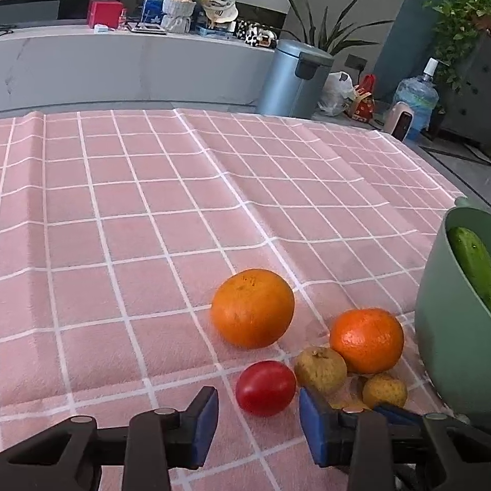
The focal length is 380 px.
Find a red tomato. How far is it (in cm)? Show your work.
Location: (265, 388)
Edges: (237, 403), (294, 374)
Size in pixels = √((294 - 237)² + (403 - 374)²) = 64 px
Real size ≈ 3.1 cm
Depth = focal length × real size / size in pixels = 380 × 3.1 / 64 = 18.4 cm
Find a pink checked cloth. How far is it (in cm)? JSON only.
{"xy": [53, 268], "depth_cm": 20.8}
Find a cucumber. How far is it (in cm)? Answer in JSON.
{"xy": [479, 274], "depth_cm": 22.6}
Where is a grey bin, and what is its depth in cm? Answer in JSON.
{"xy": [294, 79], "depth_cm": 132.9}
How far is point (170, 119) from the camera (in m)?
0.392
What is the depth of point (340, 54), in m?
1.909
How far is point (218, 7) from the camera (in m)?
1.352
